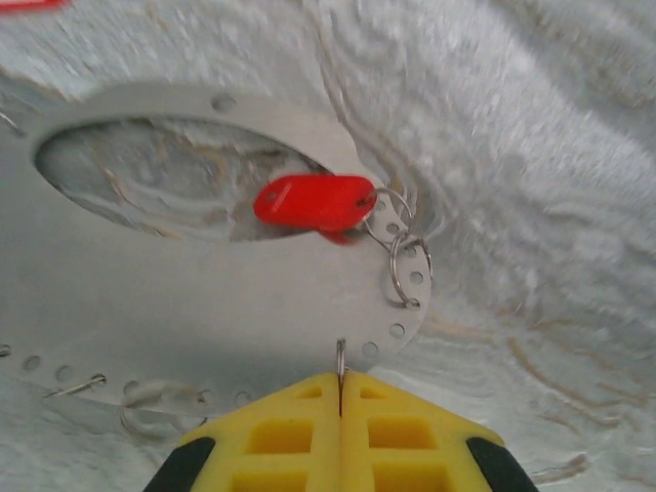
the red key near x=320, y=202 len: 4 cm
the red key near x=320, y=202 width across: 2 cm
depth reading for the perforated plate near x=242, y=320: 14 cm
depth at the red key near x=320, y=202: 14 cm
